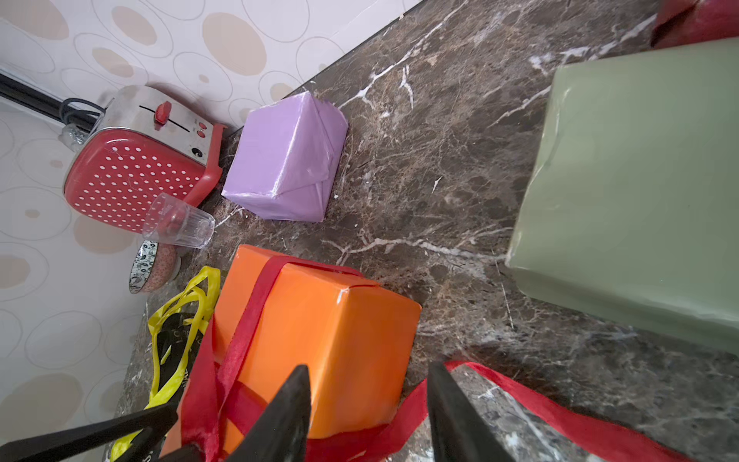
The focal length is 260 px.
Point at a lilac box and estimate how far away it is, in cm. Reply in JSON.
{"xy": [281, 175], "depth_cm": 28.7}
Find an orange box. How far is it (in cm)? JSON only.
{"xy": [337, 324], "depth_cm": 14.7}
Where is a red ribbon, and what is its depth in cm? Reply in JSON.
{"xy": [606, 440], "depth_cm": 14.7}
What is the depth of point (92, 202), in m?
0.49
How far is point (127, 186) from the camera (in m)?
0.48
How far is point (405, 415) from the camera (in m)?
0.20
